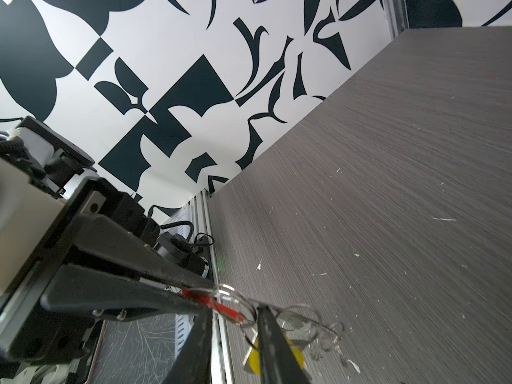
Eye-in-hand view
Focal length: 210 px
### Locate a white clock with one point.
No white clock in view, so I can't say.

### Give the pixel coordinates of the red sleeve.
<209, 299>

